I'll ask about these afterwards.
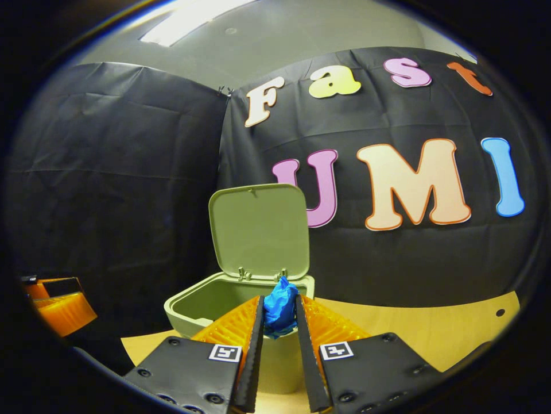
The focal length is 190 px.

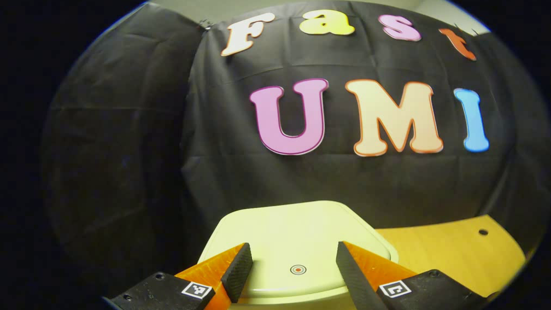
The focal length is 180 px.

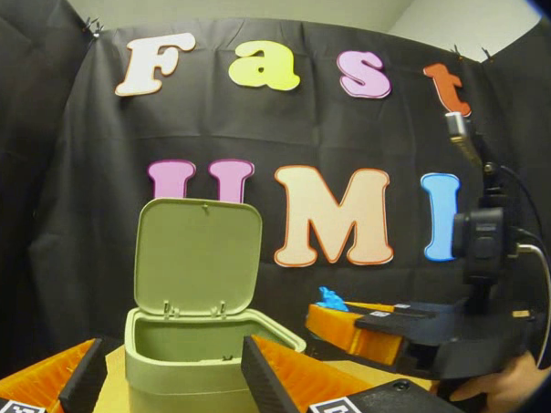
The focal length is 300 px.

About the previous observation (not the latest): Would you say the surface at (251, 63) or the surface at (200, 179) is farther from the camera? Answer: The surface at (200, 179)
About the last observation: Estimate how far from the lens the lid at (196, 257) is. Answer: 40.4cm
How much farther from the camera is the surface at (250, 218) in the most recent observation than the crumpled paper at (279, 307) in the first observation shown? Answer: 33.3cm
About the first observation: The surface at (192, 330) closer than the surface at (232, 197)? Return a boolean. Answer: True
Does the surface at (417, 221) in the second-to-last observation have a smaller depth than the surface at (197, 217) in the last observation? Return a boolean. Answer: False
